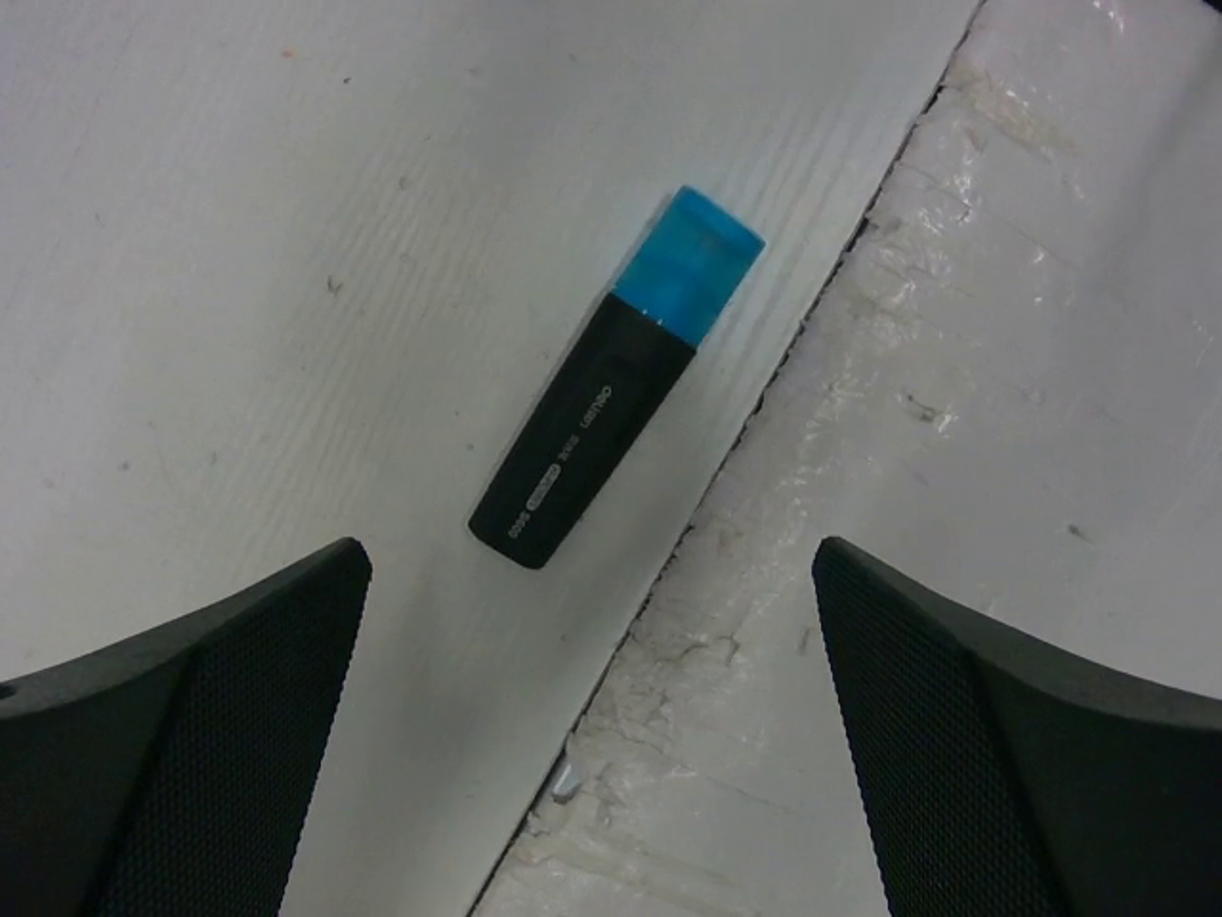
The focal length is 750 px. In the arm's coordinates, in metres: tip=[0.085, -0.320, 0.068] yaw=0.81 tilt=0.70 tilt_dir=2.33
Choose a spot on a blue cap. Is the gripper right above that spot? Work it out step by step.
Blue cap: pixel (690, 262)
Going straight down, the gripper lands at: (579, 528)
Error right in the image ≈ 0.027 m
Error up in the image ≈ 0.069 m
Image right, in the arm's axes = (cos(yaw), sin(yaw)) = (cos(0.81), sin(0.81)) = (0.689, 0.724)
Image up, in the arm's axes = (-sin(yaw), cos(yaw)) = (-0.724, 0.689)
Move = error right × image right + error up × image up = 0.027 × (0.689, 0.724) + 0.069 × (-0.724, 0.689) = (-0.031, 0.067) m
Goal = tip + move = (0.085, -0.320) + (-0.031, 0.067) = (0.054, -0.253) m
Length of the move = √((-0.031)² + 0.067²) = 0.074 m
Lined up (within 0.02 m)? 0.074 ≥ 0.02, so no
